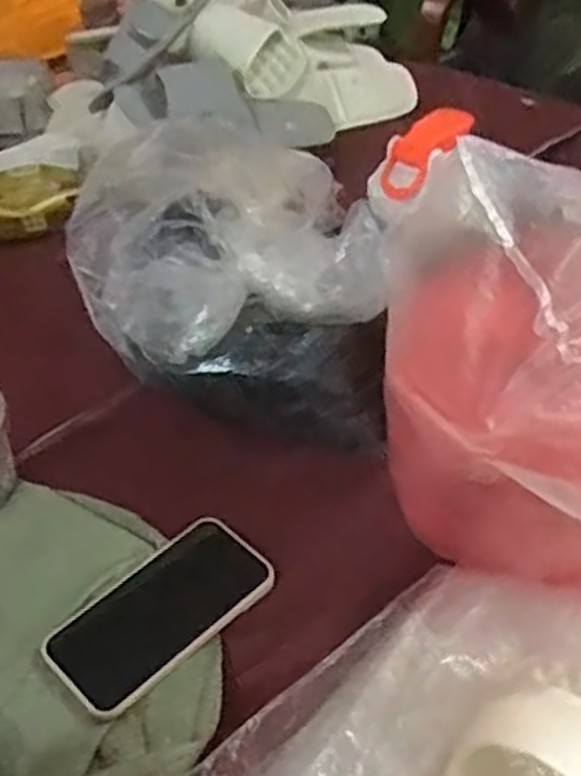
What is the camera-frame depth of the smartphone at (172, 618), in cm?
58.4
